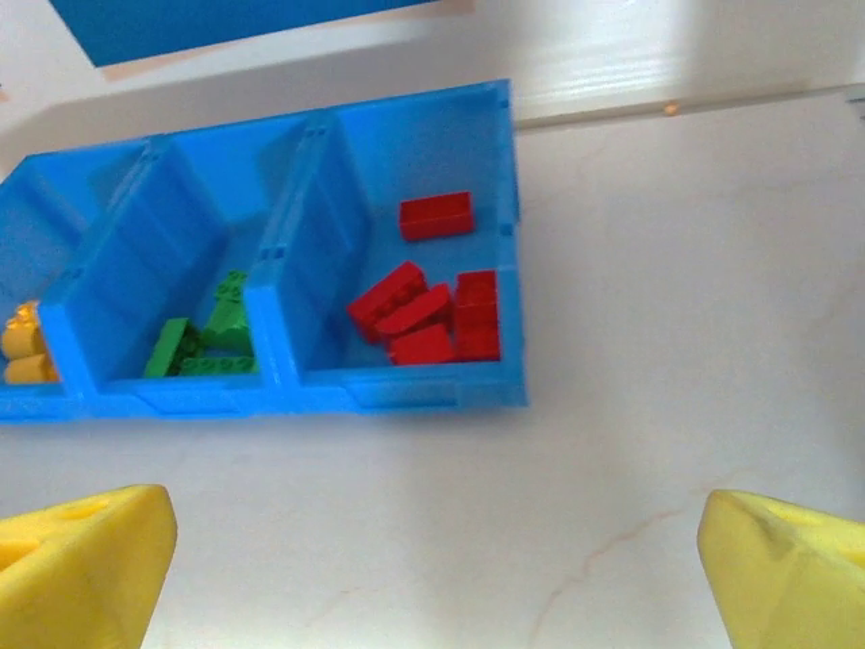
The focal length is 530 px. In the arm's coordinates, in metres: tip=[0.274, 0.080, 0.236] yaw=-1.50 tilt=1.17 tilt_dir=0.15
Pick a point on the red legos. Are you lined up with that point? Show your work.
Red legos: at (429, 315)
Going straight down, the gripper lands: below the image
Gap right in the image ≈ -0.041 m
Gap up in the image ≈ 0.211 m
Image right, in the arm's axes = (cos(yaw), sin(yaw)) = (cos(-1.50), sin(-1.50)) = (0.071, -0.997)
Image up, in the arm's axes = (-sin(yaw), cos(yaw)) = (0.997, 0.071)
Move = gap right × image right + gap up × image up = -0.041 × (0.071, -0.997) + 0.211 × (0.997, 0.071) = (0.207, 0.056) m
New position = tip + move = (0.274, 0.080) + (0.207, 0.056) = (0.481, 0.136) m
Length of the move = √(0.207² + 0.056²) = 0.214 m
Lined up (within 0.02 m)? 0.214 ≥ 0.02, so no
